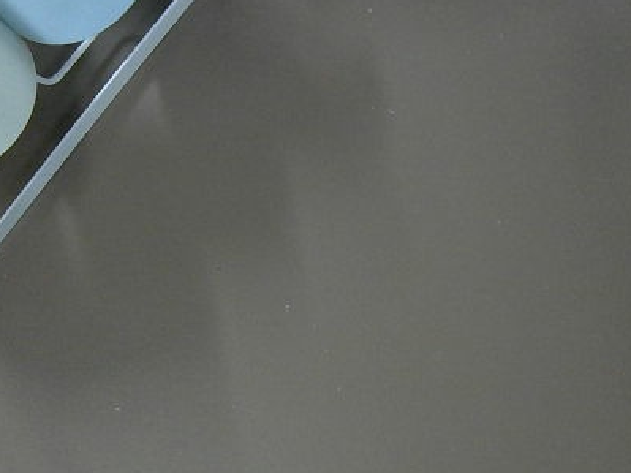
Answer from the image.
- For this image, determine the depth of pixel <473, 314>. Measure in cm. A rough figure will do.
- about 36 cm
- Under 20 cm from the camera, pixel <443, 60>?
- no
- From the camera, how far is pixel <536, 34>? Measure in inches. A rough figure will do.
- about 14 in
